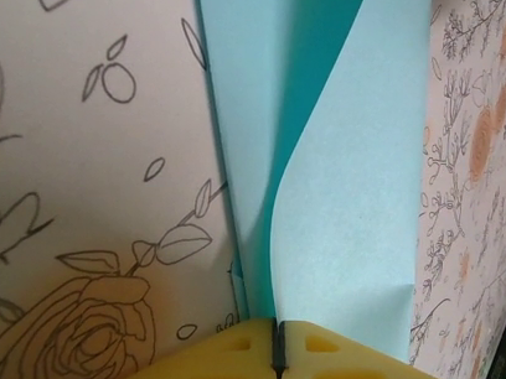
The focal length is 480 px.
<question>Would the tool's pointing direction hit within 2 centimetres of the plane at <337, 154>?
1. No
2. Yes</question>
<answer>1</answer>
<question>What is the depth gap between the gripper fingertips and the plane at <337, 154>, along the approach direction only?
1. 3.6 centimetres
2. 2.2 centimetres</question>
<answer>2</answer>
